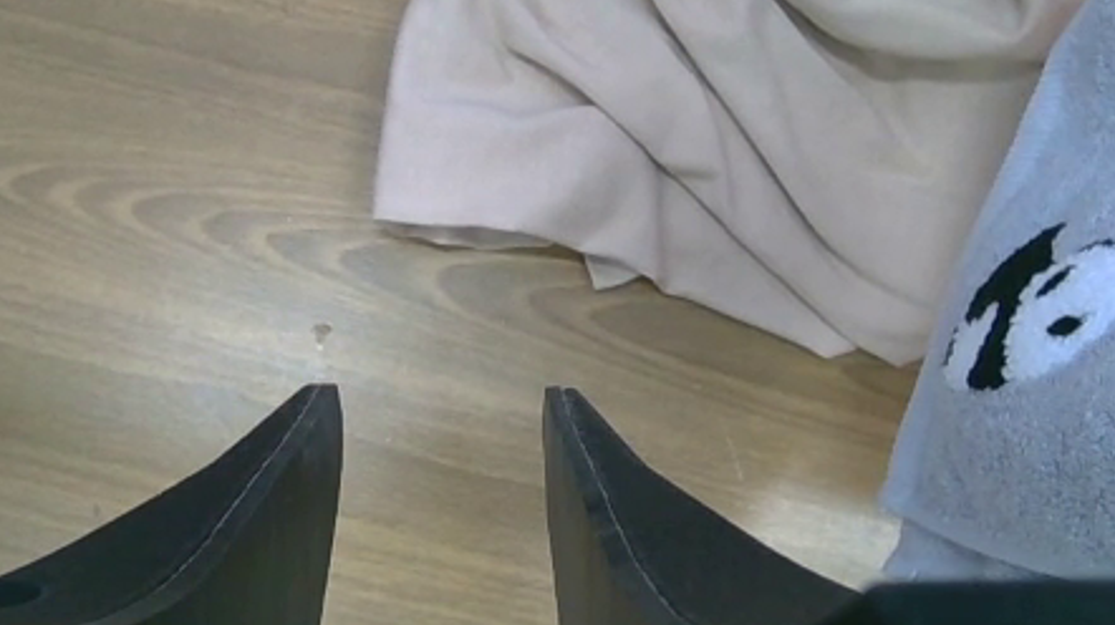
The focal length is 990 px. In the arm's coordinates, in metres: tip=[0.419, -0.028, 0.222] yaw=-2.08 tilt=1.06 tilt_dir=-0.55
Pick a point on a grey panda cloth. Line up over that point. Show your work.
Grey panda cloth: at (1093, 419)
Spot straight below the gripper: (419, 446)
Error right in the image ≈ 0.121 m
Error up in the image ≈ 0.000 m
Image right, in the arm's axes = (cos(yaw), sin(yaw)) = (cos(-2.08), sin(-2.08)) = (-0.487, -0.873)
Image up, in the arm's axes = (-sin(yaw), cos(yaw)) = (0.873, -0.487)
Move = error right · image right + error up · image up = 0.121 · (-0.487, -0.873) + 0.000 · (0.873, -0.487) = (-0.059, -0.106) m
New position = tip + move = (0.419, -0.028) + (-0.059, -0.106) = (0.360, -0.134) m
Length of the move = √((-0.059)² + (-0.106)²) = 0.121 m
Lined up before the move (within 0.02 m)? 0.121 ≥ 0.02, so no
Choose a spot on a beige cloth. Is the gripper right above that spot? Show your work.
Beige cloth: at (735, 23)
Spot straight below the gripper: (419, 446)
Error right in the image ≈ 0.108 m
Error up in the image ≈ 0.145 m
Image right, in the arm's axes = (cos(yaw), sin(yaw)) = (cos(-2.08), sin(-2.08)) = (-0.487, -0.873)
Image up, in the arm's axes = (-sin(yaw), cos(yaw)) = (0.873, -0.487)
Move = error right · image right + error up · image up = 0.108 · (-0.487, -0.873) + 0.145 · (0.873, -0.487) = (0.074, -0.165) m
New position = tip + move = (0.419, -0.028) + (0.074, -0.165) = (0.493, -0.193) m
Length of the move = √(0.074² + (-0.165)²) = 0.181 m
Lined up (within 0.02 m)? 0.181 ≥ 0.02, so no
